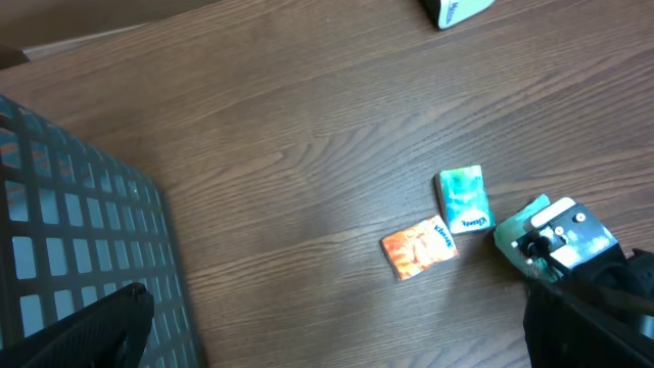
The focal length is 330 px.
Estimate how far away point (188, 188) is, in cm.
44.8
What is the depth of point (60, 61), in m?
0.502
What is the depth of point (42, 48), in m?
0.527
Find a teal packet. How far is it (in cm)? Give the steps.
Pixel: (468, 216)
Opposite edges: (456, 168), (472, 230)
Size in the image = √((472 - 456)² + (230 - 168)²) = 64 px
True size ≈ 7.2 cm
Distance from the camera = focal length × true size / size in the image = 330 × 7.2 / 64 = 37.1 cm
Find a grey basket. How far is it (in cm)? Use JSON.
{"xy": [89, 241], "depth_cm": 25.5}
